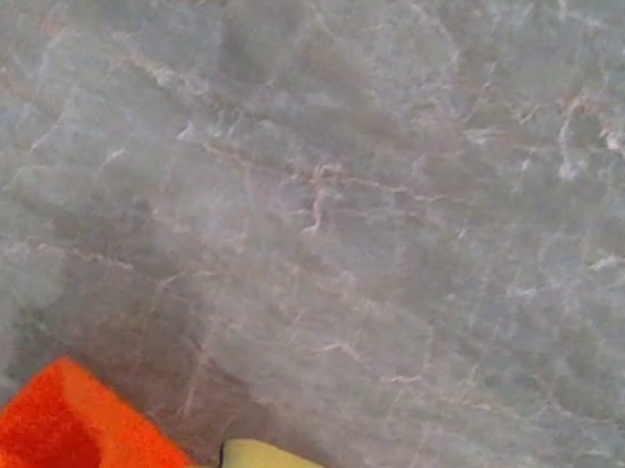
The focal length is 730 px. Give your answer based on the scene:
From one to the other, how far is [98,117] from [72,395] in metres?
0.081

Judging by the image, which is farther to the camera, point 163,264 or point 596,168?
point 596,168

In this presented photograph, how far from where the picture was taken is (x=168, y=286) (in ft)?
0.694

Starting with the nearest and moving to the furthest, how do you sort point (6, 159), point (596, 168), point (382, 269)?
point (6, 159) < point (382, 269) < point (596, 168)

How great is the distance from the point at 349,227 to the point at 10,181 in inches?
4.03

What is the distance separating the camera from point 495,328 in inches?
9.50

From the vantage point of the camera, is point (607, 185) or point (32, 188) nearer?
point (32, 188)

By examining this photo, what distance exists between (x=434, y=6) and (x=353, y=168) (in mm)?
58

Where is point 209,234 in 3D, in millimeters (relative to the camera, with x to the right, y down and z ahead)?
(-31, 0, 215)

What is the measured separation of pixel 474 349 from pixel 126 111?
0.131 meters

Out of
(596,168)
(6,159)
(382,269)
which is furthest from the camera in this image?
(596,168)

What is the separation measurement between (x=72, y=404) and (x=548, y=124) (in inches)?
6.80

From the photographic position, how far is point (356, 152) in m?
0.228

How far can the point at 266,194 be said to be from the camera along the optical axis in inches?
8.65

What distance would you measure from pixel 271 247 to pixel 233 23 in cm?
6.9

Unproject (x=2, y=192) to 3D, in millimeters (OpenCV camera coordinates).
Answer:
(-89, -12, 198)

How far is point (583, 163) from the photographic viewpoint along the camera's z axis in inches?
9.82

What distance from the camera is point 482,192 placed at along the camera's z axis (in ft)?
0.786

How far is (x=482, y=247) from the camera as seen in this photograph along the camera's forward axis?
0.240 metres

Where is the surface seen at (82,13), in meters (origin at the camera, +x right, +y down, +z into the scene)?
(-0.067, -0.065, 0.204)

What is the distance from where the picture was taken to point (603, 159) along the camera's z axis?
0.252 metres

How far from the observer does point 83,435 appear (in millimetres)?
200

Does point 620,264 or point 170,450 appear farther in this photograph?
point 620,264
